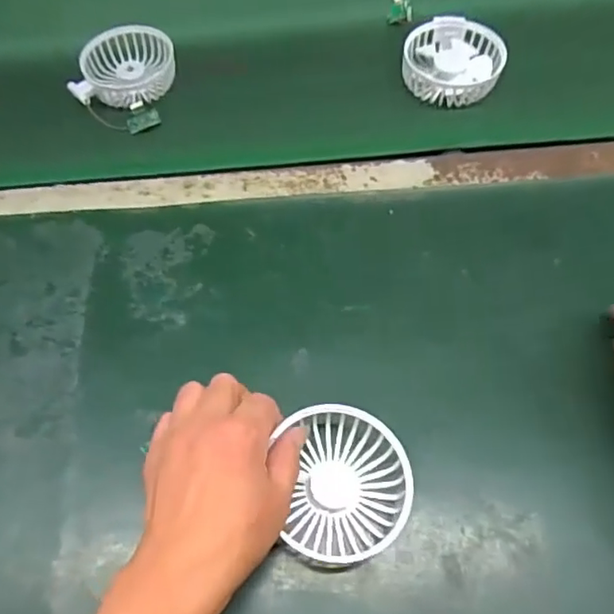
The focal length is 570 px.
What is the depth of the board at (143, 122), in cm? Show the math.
Edge pixels: (126, 125), (158, 113)
Real size ≈ 3.3 cm
Size in pixels = √((158 − 126)² + (125 − 113)²) = 34 px
Depth = focal length × real size ÷ size in pixels = 570 × 3.3 ÷ 34 = 55.3 cm
